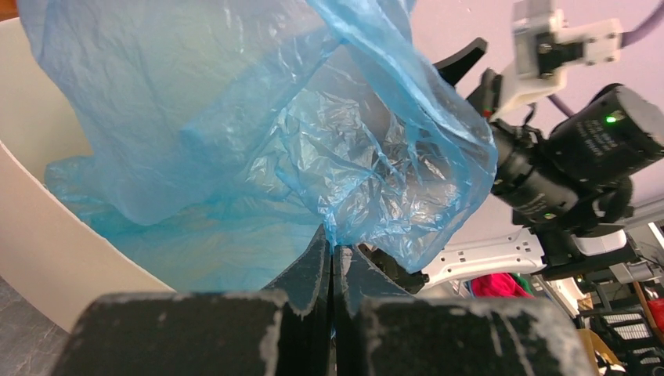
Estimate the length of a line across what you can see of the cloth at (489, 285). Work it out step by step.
Physical span ≈ 11.5 cm
Edge pixels: (470, 285), (519, 285)
Span in pixels = 519 - 470 = 49 px
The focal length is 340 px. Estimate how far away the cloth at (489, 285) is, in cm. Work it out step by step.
Depth = focal length · physical span / span in pixels = 340 · 11.5 / 49 = 79.8 cm
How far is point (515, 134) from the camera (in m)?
0.28
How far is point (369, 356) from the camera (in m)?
0.03
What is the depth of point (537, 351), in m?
0.03
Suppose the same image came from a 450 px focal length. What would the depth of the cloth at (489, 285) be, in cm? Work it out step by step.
Depth = focal length · physical span / span in pixels = 450 · 11.5 / 49 = 105.6 cm
